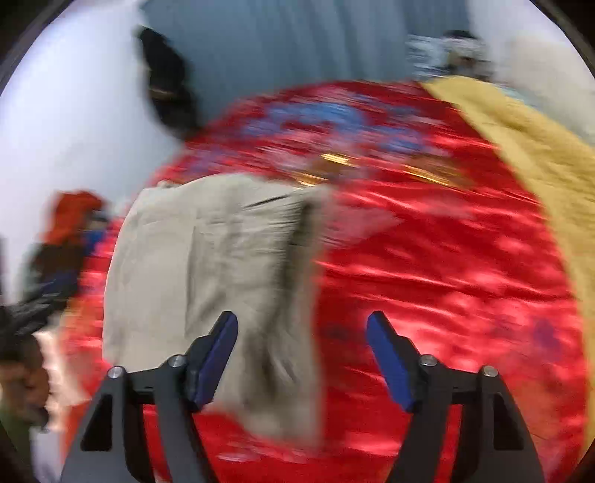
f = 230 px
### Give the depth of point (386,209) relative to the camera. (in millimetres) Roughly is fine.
369

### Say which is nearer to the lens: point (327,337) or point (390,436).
point (390,436)

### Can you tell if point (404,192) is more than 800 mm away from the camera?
Nope.

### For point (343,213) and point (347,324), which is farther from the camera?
point (343,213)

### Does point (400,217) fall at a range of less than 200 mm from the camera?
Nope.

